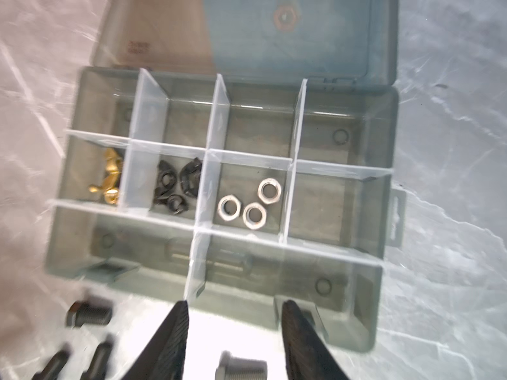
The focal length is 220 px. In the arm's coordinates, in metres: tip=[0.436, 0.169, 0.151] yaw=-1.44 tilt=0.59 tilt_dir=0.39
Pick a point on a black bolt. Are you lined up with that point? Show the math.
Black bolt: at (83, 313)
Where the gripper would land: (254, 253)
Gap right in the picture ≈ -0.184 m
Gap up in the picture ≈ -0.062 m
Picture right, in the arm's axes = (cos(yaw), sin(yaw)) = (cos(-1.44), sin(-1.44)) = (0.130, -0.991)
Picture up, in the arm's axes = (-sin(yaw), cos(yaw)) = (0.991, 0.130)
Move = gap right × picture right + gap up × picture up = -0.184 × (0.130, -0.991) + (-0.062) × (0.991, 0.130) = (-0.085, 0.174) m
Target = tip + move = (0.436, 0.169) + (-0.085, 0.174) = (0.351, 0.343) m
Distance to move = √((-0.085)² + 0.174²) = 0.194 m
Lined up (within 0.02 m)? 0.194 ≥ 0.02, so no
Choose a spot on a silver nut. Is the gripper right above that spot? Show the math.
Silver nut: at (268, 182)
Where the gripper would land: (254, 253)
Gap right in the picture ≈ 0.016 m
Gap up in the picture ≈ 0.068 m
Picture right, in the arm's axes = (cos(yaw), sin(yaw)) = (cos(-1.44), sin(-1.44)) = (0.130, -0.991)
Picture up, in the arm's axes = (-sin(yaw), cos(yaw)) = (0.991, 0.130)
Move = gap right × picture right + gap up × picture up = 0.016 × (0.130, -0.991) + 0.068 × (0.991, 0.130) = (0.069, -0.007) m
Target = tip + move = (0.436, 0.169) + (0.069, -0.007) = (0.505, 0.162) m
Distance to move = √(0.069² + (-0.007)²) = 0.069 m
Lined up (within 0.02 m)? 0.069 ≥ 0.02, so no
